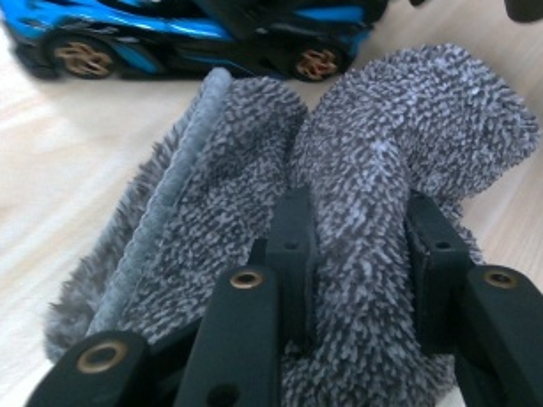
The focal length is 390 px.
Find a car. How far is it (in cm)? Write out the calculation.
Location: (94, 30)
Edges: (7, 29), (368, 32)
Size in pixels = √((368 - 7)² + (32 - 29)²) = 361 px
Physical size ≈ 13.4 cm
Depth = focal length × physical size / size in pixels = 390 × 13.4 / 361 = 14.5 cm
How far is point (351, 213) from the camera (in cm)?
7.1
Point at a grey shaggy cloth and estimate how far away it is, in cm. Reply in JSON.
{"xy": [420, 124], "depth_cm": 8.6}
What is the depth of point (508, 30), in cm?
22.3
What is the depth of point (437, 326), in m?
0.068
